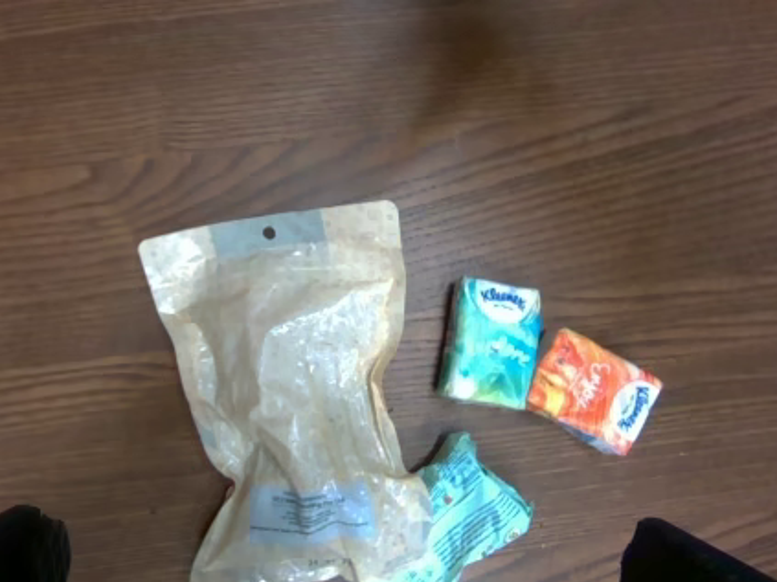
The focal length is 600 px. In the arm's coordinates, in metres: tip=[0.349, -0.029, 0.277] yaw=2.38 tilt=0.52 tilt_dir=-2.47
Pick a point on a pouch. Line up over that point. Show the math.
Pouch: pixel (292, 404)
Going straight down, the gripper lands at: (303, 419)
Offset right in the picture ≈ -0.006 m
Offset up in the picture ≈ 0.008 m
Picture right, in the arm's axes = (cos(yaw), sin(yaw)) = (cos(2.38), sin(2.38)) = (-0.724, 0.690)
Picture up, in the arm's axes = (-sin(yaw), cos(yaw)) = (-0.690, -0.724)
Move = offset right * picture right + offset up * picture up = -0.006 * (-0.724, 0.690) + 0.008 * (-0.690, -0.724) = (-0.001, -0.010) m
Goal = tip + move = (0.349, -0.029) + (-0.001, -0.010) = (0.348, -0.039) m
Length of the move = sqrt((-0.001)^2 + (-0.010)^2) = 0.010 m
Lined up before the move (within 0.02 m)? 0.010 < 0.02, so yes
